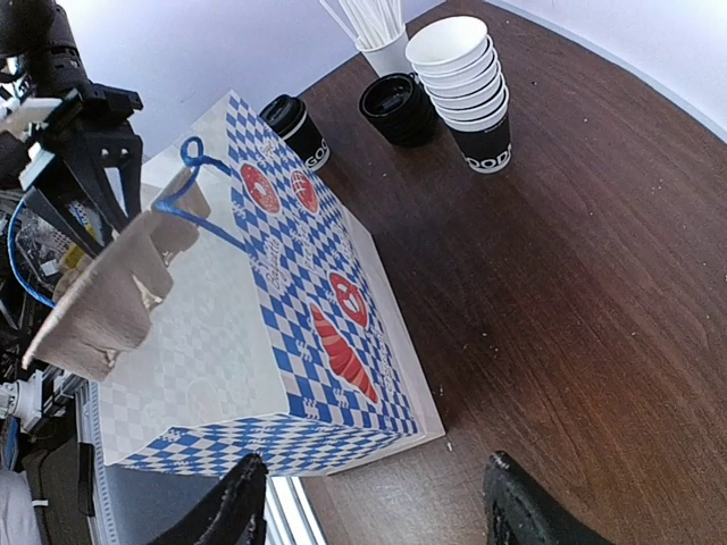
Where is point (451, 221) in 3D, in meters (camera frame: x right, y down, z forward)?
(0.104, -0.060, 0.476)

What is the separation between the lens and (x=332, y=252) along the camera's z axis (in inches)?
12.69

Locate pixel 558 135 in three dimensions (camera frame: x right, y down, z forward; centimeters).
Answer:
(25.6, -18.2, 45.9)

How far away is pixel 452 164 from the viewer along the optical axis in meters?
0.52

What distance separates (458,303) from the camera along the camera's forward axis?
0.43m

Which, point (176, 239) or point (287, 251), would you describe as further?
point (287, 251)

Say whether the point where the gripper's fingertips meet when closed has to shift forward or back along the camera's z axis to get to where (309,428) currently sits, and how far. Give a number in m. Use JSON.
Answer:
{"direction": "forward", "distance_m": 0.093}

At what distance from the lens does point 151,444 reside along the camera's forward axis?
16.8 cm

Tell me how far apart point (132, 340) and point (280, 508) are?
0.36 metres

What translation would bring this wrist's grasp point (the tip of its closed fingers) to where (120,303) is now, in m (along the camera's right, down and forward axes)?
(-0.120, -0.038, 0.065)

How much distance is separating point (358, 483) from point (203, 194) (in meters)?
0.34

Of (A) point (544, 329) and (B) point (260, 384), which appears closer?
(B) point (260, 384)

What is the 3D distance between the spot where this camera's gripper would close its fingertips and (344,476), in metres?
0.35

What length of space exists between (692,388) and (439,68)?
1.333ft

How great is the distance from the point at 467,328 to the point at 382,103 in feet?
1.13

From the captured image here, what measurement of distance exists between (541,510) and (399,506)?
1.180 ft

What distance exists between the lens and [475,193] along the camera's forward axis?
0.48m

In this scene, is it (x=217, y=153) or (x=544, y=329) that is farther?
(x=544, y=329)

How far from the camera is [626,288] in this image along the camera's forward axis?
349 mm

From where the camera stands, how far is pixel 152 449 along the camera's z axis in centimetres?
17.3

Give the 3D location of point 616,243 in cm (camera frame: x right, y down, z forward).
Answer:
(27.7, -3.0, 37.2)

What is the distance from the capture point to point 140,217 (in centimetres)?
17.7

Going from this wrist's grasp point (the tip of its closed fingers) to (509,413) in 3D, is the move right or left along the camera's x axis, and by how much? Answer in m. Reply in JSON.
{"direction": "right", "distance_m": 0.140}

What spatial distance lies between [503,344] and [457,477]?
14.8 centimetres

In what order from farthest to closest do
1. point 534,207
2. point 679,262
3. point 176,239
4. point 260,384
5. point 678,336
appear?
1. point 534,207
2. point 679,262
3. point 678,336
4. point 176,239
5. point 260,384

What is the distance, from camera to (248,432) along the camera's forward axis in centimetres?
17.6

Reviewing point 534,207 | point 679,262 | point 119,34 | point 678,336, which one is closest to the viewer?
point 678,336
